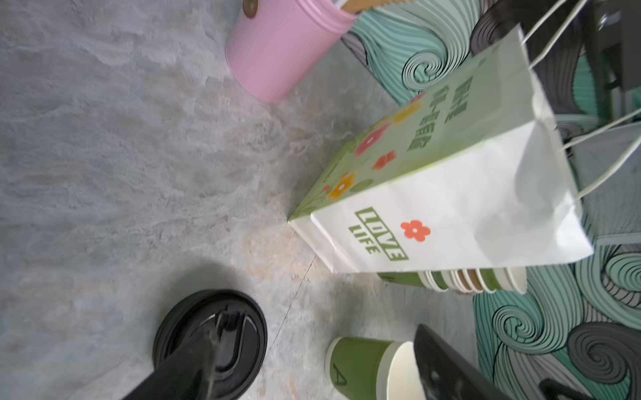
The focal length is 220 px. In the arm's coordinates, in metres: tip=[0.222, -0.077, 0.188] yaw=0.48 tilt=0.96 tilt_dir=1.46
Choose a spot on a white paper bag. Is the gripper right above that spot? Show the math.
White paper bag: pixel (450, 189)
Where the gripper would land: (216, 301)
Offset right in the picture ~ 0.113 m
Offset up in the picture ~ 0.078 m
Picture right, in the arm's axes = (cos(yaw), sin(yaw)) = (cos(0.48), sin(0.48)) = (0.887, 0.462)
Picture up, in the arm's axes = (-sin(yaw), cos(yaw)) = (-0.462, 0.887)
Move = offset right * picture right + offset up * picture up = 0.113 * (0.887, 0.462) + 0.078 * (-0.462, 0.887) = (0.064, 0.121) m
New position = tip + move = (0.222, -0.077) + (0.064, 0.121) = (0.286, 0.044) m
Length of the move = sqrt(0.064**2 + 0.121**2) = 0.137 m
Lined up (within 0.02 m)? 0.137 >= 0.02, so no
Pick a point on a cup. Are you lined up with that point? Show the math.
Cup: pixel (370, 368)
Where the gripper would land: (216, 301)
Offset right in the picture ~ 0.162 m
Offset up in the picture ~ -0.076 m
Picture right, in the arm's axes = (cos(yaw), sin(yaw)) = (cos(0.48), sin(0.48)) = (0.887, 0.462)
Picture up, in the arm's axes = (-sin(yaw), cos(yaw)) = (-0.462, 0.887)
Move = offset right * picture right + offset up * picture up = 0.162 * (0.887, 0.462) + (-0.076) * (-0.462, 0.887) = (0.179, 0.007) m
New position = tip + move = (0.222, -0.077) + (0.179, 0.007) = (0.401, -0.070) m
Length of the move = sqrt(0.179**2 + 0.007**2) = 0.179 m
Lined up (within 0.02 m)? 0.179 >= 0.02, so no
